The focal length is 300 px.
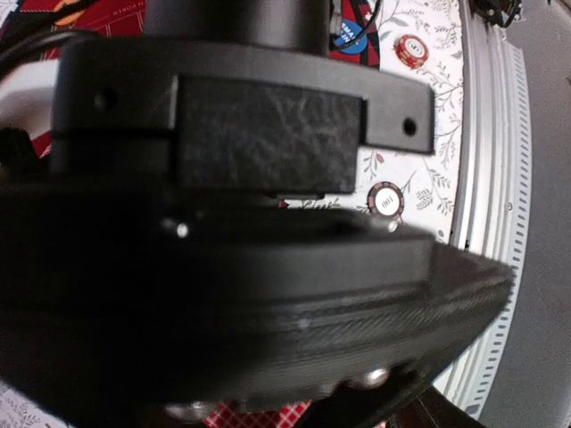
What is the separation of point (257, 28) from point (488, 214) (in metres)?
0.35

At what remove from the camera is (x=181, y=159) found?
0.124 feet

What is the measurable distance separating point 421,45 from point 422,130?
337mm

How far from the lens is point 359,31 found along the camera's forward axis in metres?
0.29

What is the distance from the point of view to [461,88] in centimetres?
31.3

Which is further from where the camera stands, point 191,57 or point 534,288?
point 534,288

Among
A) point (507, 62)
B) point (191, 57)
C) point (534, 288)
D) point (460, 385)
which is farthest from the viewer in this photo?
point (507, 62)

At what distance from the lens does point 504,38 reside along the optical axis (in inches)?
13.44

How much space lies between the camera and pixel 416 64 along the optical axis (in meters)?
0.30

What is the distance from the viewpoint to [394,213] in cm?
28.2

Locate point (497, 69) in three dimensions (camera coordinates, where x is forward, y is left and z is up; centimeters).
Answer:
(32.9, -30.7, 20.2)

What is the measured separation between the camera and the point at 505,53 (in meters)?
0.34

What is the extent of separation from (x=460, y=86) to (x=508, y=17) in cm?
23.1

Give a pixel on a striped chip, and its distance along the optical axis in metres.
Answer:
(386, 200), 0.282 metres

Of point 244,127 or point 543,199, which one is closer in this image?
point 244,127

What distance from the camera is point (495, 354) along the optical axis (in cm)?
29.2

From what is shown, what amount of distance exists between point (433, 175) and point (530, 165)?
188 mm

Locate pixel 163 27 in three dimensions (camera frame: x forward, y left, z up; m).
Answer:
(0.059, 0.028, 0.043)
